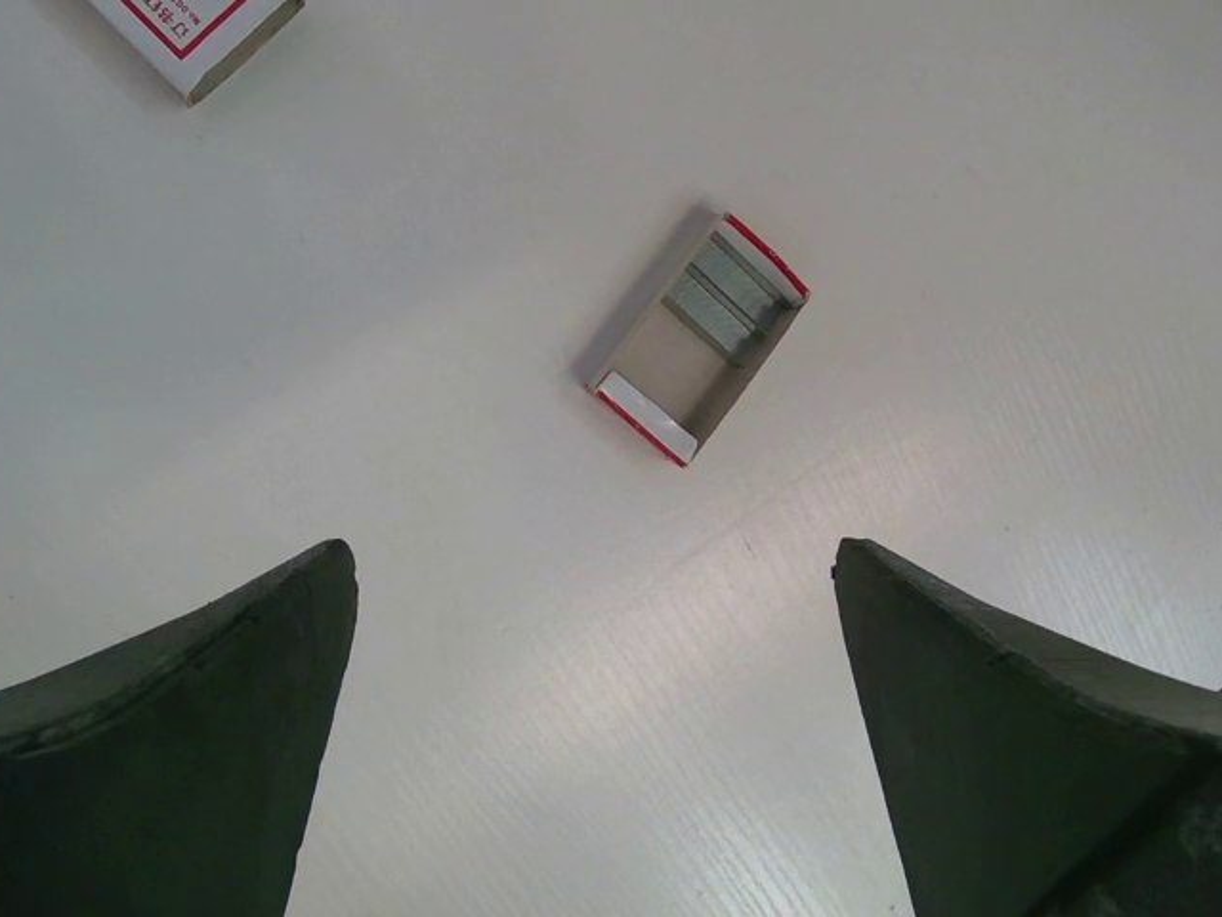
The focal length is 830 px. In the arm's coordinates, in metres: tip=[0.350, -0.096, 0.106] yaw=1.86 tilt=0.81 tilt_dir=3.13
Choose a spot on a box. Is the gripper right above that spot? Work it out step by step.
Box: at (692, 352)
Spot straight below the gripper: (499, 487)
Error right in the picture ≈ 0.060 m
Error up in the picture ≈ 0.040 m
Picture right, in the arm's axes = (cos(yaw), sin(yaw)) = (cos(1.86), sin(1.86)) = (-0.285, 0.958)
Picture up, in the arm's axes = (-sin(yaw), cos(yaw)) = (-0.958, -0.285)
Move = error right × picture right + error up × picture up = 0.060 × (-0.285, 0.958) + 0.040 × (-0.958, -0.285) = (-0.055, 0.046) m
Goal = tip + move = (0.350, -0.096) + (-0.055, 0.046) = (0.295, -0.050) m
Distance to move = √((-0.055)² + 0.046²) = 0.072 m
Lined up (within 0.02 m)? 0.072 ≥ 0.02, so no
